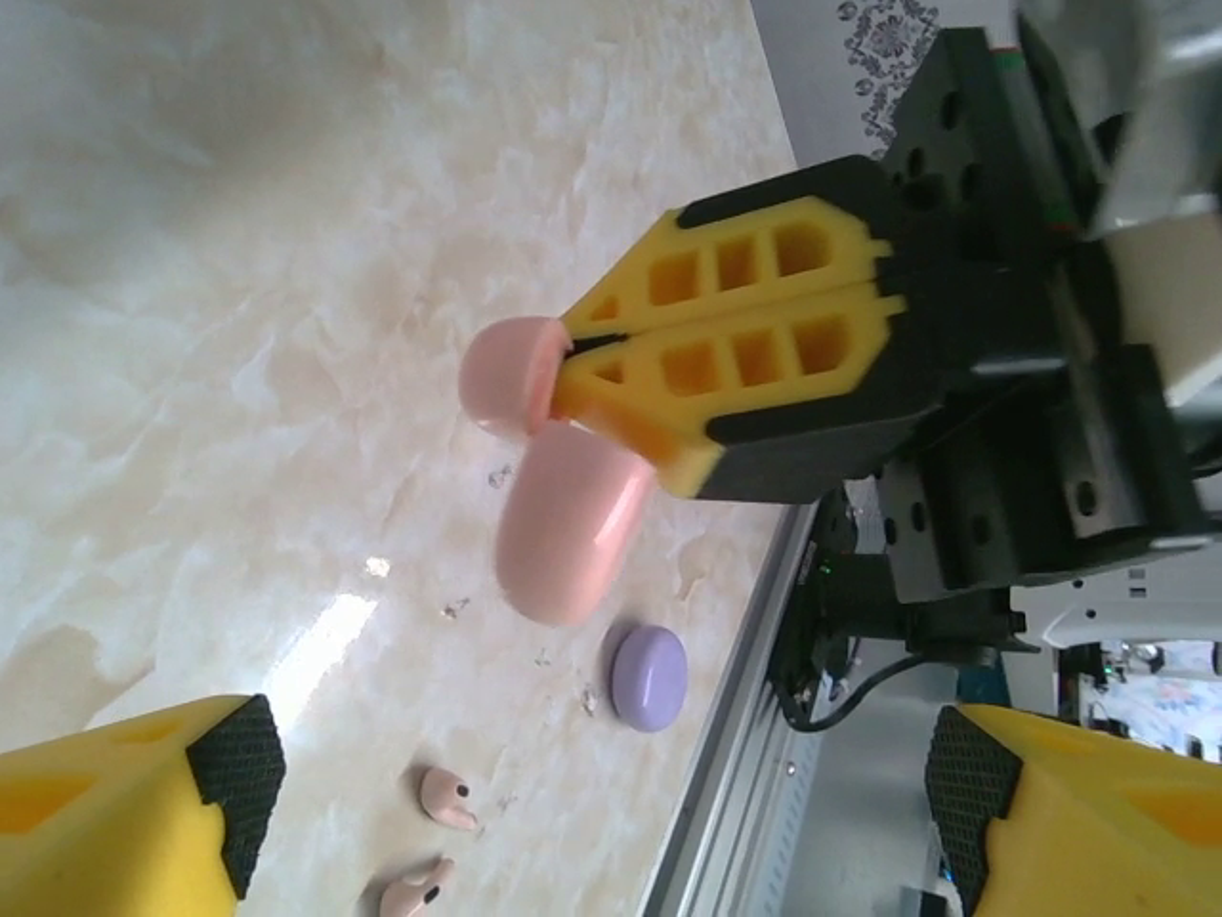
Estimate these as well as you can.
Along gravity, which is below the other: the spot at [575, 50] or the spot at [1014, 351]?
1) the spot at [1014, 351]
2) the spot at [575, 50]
2
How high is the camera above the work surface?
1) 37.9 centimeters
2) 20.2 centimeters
2
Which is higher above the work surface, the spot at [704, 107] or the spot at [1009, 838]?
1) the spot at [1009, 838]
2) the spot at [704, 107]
1
